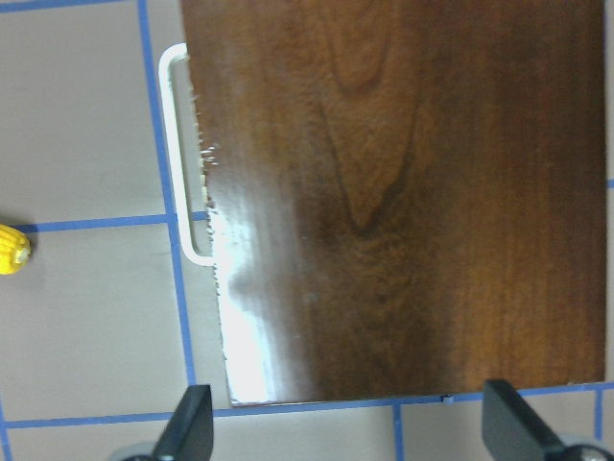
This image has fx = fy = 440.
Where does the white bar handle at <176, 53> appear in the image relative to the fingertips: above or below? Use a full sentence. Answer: The white bar handle at <176, 53> appears above the fingertips in the image.
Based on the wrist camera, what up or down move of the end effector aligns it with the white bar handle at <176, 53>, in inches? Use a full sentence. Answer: Relative to where the jaws point in the wrist view, the white bar handle at <176, 53> is 6.8 in up.
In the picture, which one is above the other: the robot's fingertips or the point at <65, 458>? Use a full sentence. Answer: In the picture, the robot's fingertips are above the point at <65, 458>.
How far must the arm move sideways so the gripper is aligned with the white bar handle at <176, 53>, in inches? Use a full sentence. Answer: To be in line with the white bar handle at <176, 53>, the fingertips should slide 4.6 in left.
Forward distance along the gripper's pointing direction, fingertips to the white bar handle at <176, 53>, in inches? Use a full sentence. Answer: Only counting the approach direction, the white bar handle at <176, 53> is forward of the fingertip plane by 7.9 in.
